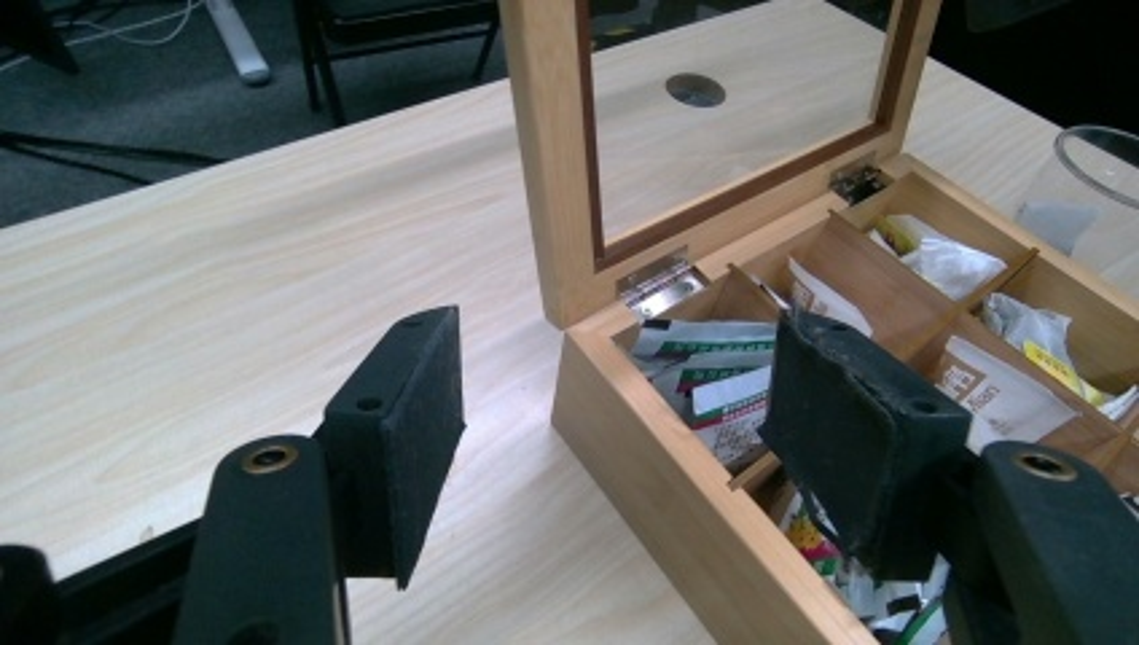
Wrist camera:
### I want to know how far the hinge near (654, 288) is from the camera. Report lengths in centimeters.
approximately 23.6 centimeters

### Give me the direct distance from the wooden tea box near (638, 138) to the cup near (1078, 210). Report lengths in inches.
approximately 9.4 inches

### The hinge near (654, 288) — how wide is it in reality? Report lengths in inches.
approximately 0.7 inches

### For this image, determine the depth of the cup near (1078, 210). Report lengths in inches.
approximately 11.3 inches

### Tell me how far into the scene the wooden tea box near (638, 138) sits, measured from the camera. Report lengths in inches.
approximately 8.5 inches

